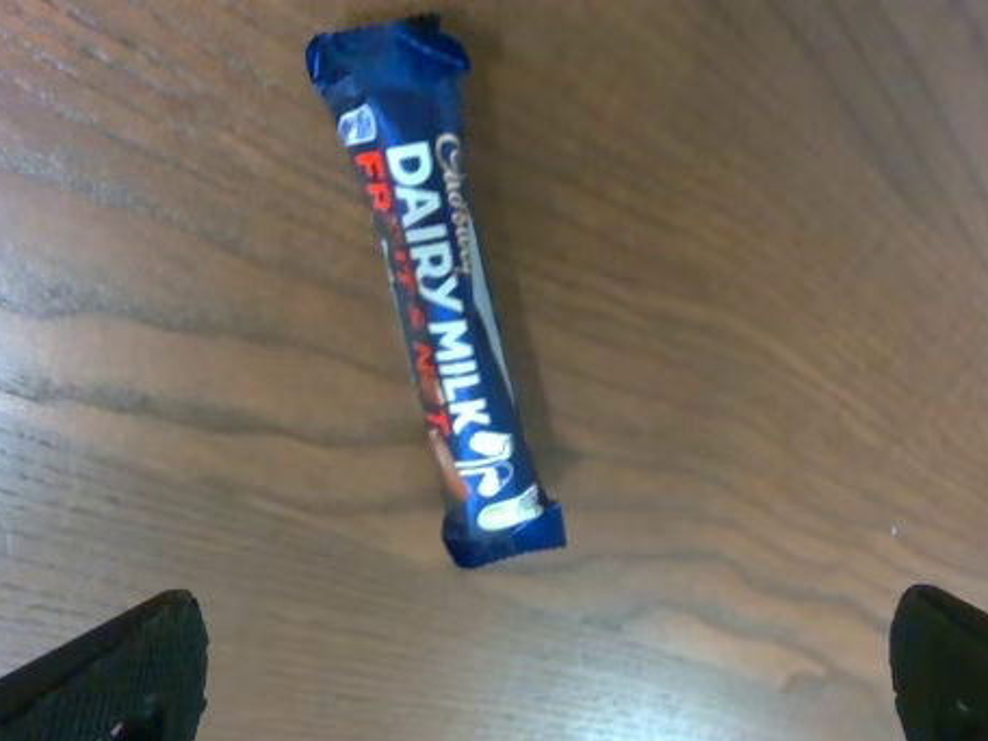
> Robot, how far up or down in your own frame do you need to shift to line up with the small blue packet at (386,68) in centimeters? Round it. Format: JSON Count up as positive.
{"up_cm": 7}
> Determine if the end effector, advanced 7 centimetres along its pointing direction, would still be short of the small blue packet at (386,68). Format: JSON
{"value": true}
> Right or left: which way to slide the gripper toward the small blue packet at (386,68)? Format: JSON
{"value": "left"}
